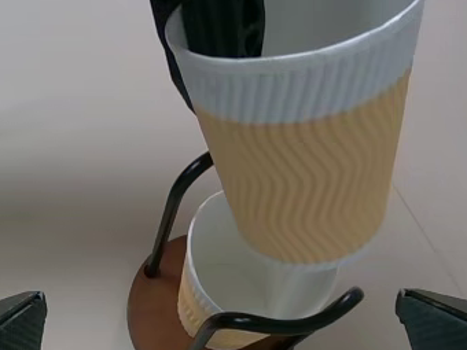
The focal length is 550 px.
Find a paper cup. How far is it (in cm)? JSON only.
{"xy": [301, 121], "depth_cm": 14.7}
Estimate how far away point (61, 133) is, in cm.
37.4
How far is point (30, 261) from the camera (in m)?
0.335
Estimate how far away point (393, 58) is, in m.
0.139
